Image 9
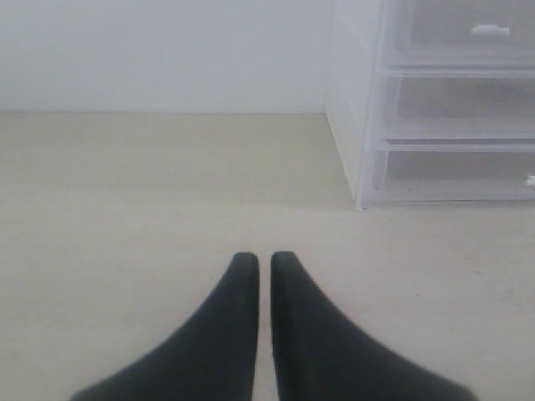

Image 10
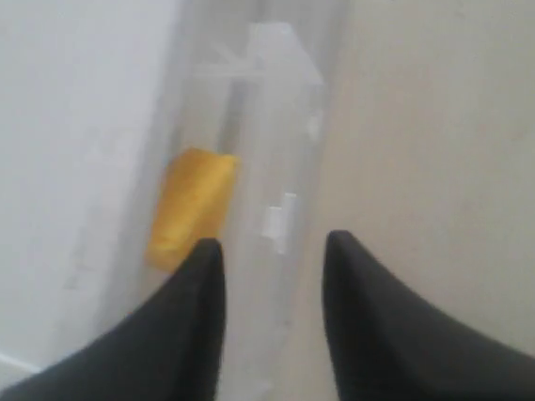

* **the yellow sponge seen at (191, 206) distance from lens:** 9.4 inches.
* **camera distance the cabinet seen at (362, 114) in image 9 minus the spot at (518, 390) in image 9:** 5.2 inches.
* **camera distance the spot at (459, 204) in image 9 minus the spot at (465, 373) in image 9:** 6.5 inches.
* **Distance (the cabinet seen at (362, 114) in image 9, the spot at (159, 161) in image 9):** 10.0 inches.
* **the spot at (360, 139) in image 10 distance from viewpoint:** 15.6 inches.
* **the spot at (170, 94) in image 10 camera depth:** 8.0 inches.
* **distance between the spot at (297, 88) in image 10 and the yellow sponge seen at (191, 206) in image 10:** 6.4 inches.
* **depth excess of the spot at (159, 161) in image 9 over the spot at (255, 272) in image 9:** 18.1 inches.
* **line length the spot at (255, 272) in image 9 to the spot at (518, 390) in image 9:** 11.3 inches.
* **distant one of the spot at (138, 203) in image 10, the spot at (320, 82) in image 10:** The spot at (320, 82) in image 10.
